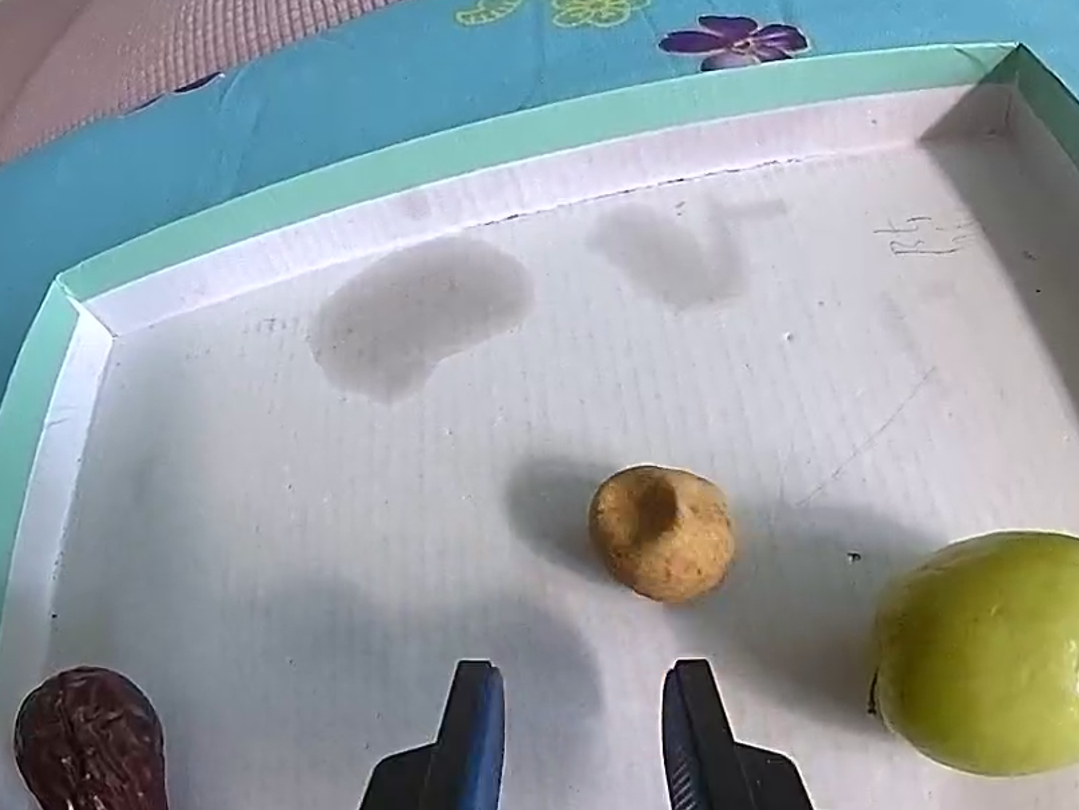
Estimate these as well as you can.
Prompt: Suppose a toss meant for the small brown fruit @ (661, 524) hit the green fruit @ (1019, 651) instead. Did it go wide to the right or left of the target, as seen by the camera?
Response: right

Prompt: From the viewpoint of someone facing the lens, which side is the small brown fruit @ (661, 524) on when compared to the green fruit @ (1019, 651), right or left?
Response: right

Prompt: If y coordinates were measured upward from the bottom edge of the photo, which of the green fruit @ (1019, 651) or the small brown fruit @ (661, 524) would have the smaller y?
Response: the green fruit

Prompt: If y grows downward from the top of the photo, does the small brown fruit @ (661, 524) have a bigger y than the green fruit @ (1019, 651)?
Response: no

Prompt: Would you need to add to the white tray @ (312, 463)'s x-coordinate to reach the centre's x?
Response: yes

